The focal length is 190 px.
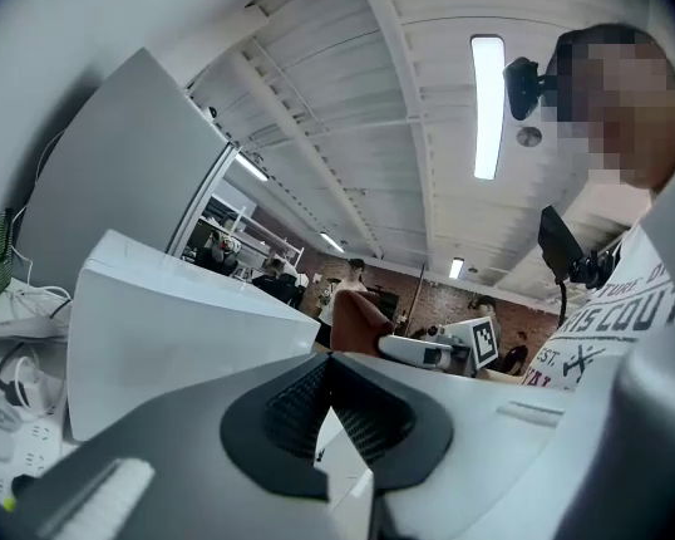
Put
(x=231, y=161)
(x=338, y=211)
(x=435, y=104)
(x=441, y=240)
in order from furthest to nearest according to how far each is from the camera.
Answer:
(x=338, y=211) > (x=441, y=240) > (x=435, y=104) > (x=231, y=161)

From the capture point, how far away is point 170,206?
1.676ft

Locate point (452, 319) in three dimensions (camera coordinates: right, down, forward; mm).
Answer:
(2741, 1192, 4112)

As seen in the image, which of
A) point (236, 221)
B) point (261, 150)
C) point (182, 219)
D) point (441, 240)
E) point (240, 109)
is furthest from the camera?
point (441, 240)

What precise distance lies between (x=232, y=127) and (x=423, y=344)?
3.738 meters

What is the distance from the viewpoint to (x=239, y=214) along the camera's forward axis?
3221 millimetres

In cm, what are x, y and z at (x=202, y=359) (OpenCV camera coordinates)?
(-19.2, 13.2, 22.2)

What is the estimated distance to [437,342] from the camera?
262 mm

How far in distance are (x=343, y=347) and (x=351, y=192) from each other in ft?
11.171

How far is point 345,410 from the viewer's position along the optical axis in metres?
0.095

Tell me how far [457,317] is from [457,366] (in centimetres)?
483.5

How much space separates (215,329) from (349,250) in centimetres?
450.2

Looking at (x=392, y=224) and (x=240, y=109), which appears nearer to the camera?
(x=240, y=109)

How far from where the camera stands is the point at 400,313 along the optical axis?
4.361 m

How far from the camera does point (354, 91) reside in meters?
1.426

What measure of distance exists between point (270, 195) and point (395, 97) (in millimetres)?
3458

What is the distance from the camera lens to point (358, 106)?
1592 mm

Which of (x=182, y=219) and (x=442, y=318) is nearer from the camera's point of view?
(x=182, y=219)

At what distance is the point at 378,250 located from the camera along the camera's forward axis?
476.9 cm

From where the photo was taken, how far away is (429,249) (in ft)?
12.753

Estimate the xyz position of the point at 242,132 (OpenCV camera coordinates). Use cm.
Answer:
(-154.5, -227.9, 247.5)

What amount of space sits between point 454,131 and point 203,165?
215.5 cm

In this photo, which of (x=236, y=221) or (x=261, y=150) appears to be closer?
(x=261, y=150)
